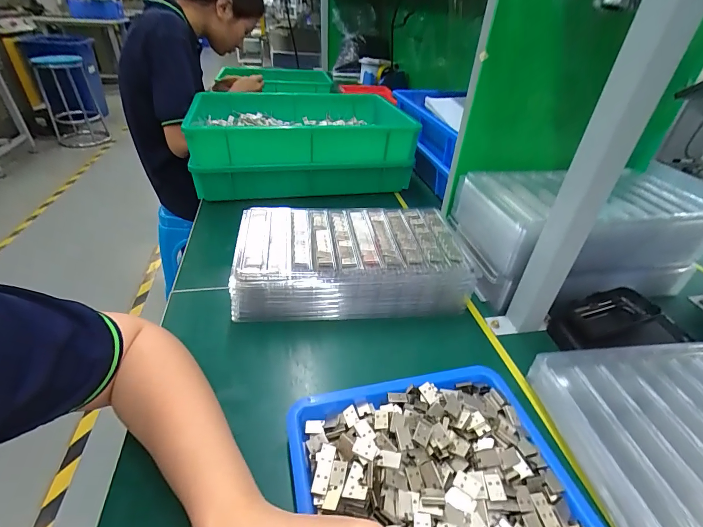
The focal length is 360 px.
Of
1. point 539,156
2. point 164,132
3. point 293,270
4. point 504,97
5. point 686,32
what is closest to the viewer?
point 686,32

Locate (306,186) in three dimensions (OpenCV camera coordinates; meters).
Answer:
(-0.090, -0.155, 0.721)

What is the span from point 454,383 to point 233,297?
26.2cm

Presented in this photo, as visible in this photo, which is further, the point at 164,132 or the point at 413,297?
the point at 164,132

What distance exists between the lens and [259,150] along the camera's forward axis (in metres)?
0.644

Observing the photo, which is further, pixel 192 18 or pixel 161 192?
pixel 161 192

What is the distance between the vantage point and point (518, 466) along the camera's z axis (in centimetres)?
28.9

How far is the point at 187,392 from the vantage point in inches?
10.72

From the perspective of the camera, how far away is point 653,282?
502 mm

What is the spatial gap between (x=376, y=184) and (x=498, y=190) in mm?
271

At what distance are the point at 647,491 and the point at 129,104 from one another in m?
1.306

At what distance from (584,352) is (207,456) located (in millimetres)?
368

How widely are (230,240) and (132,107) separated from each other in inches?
28.05

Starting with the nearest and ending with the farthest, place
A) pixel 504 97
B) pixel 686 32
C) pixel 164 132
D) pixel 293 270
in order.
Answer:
pixel 686 32, pixel 293 270, pixel 504 97, pixel 164 132

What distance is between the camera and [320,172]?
703mm

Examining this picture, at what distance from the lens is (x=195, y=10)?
1008mm

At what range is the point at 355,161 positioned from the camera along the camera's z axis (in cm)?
70.1

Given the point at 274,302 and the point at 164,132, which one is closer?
the point at 274,302

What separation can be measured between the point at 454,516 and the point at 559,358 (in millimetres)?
198

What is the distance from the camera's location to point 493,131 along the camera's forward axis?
58.1cm

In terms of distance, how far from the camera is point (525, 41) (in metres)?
0.459

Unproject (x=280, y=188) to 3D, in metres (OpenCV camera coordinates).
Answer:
(-0.140, -0.149, 0.713)

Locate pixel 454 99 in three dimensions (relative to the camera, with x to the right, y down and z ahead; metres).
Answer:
(0.260, -0.413, 0.901)
